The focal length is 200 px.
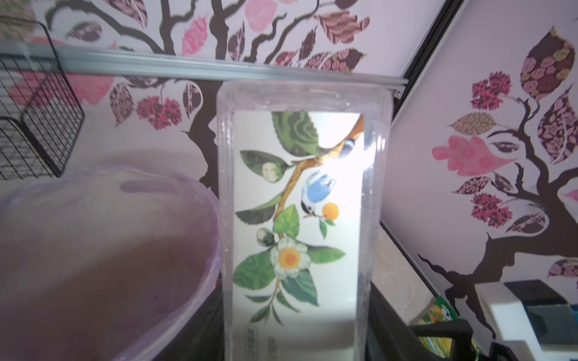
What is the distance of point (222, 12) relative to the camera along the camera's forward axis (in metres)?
0.38

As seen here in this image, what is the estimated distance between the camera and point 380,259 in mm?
670

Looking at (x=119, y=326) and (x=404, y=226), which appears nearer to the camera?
(x=119, y=326)

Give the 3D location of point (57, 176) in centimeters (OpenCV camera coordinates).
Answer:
(-30.5, 0.6, 26.1)

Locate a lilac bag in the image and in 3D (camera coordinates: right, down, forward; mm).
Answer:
(109, 234), at (-336, 107, 370)

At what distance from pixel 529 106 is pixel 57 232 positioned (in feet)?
3.05

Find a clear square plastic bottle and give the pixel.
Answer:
(297,203)

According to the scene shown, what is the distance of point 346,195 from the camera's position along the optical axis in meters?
0.06

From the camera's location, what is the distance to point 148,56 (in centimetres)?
36.3

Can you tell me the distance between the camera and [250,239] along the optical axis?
6.4 cm

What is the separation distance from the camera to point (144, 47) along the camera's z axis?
361 mm

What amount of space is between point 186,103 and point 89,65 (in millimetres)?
161

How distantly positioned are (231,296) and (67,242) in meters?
0.42

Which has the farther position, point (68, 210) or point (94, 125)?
point (94, 125)

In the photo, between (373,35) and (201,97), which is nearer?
(201,97)

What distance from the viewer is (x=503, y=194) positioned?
20.07 inches

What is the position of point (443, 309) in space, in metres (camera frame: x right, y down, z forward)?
(0.434, 0.368, 0.577)

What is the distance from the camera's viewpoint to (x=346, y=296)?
0.07 metres

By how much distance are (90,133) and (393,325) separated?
22.83 inches
